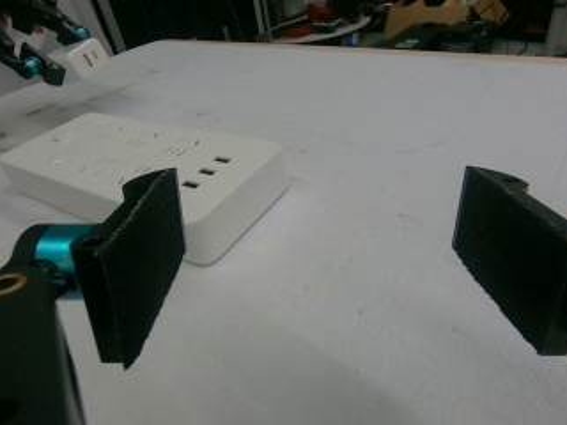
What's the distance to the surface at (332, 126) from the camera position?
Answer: 31.1cm
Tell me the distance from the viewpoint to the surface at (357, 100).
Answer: 34.6cm
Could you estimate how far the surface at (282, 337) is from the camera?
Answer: 16.1cm
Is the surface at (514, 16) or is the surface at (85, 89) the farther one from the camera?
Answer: the surface at (514, 16)
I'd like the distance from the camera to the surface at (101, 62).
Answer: 38.9cm
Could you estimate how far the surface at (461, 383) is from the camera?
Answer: 13.4cm
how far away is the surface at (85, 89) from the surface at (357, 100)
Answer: 37.8cm
